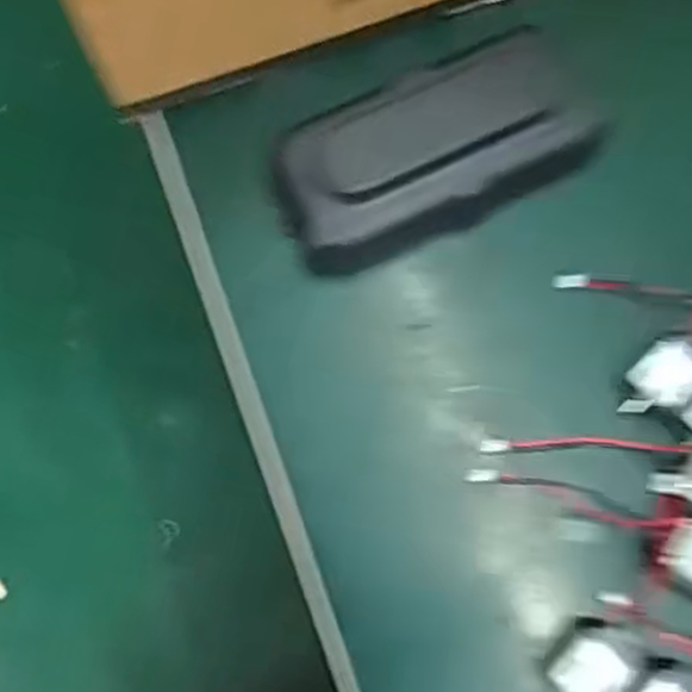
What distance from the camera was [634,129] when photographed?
32.7 cm

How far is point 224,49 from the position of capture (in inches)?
11.81

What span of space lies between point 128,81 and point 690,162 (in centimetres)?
19.2

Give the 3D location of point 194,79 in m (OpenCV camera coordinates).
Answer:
(-0.050, -0.088, 0.310)

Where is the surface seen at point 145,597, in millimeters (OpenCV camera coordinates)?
(-222, 279, 1045)

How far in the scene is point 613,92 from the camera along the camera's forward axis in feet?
1.074

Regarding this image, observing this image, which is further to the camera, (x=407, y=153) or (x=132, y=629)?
(x=132, y=629)

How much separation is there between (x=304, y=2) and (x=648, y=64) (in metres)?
0.125

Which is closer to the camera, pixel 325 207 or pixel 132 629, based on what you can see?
pixel 325 207

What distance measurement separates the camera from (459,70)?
31.1 cm

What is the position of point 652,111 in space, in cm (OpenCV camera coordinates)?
(10.7, -8.2, 32.9)

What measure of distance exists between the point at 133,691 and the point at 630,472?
33.76 inches

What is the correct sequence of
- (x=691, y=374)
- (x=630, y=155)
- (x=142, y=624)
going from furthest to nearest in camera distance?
(x=142, y=624), (x=630, y=155), (x=691, y=374)

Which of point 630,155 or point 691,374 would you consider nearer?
point 691,374

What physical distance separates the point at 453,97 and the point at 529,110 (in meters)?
0.025

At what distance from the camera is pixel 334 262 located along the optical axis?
0.995 feet

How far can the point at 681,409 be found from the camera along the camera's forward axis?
283 mm

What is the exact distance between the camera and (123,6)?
0.262m

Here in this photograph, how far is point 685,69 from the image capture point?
329mm

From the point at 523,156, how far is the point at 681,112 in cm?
6.9

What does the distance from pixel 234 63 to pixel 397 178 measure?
68 mm

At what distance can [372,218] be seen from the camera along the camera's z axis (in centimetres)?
29.7

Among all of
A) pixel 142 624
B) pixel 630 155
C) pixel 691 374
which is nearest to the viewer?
pixel 691 374
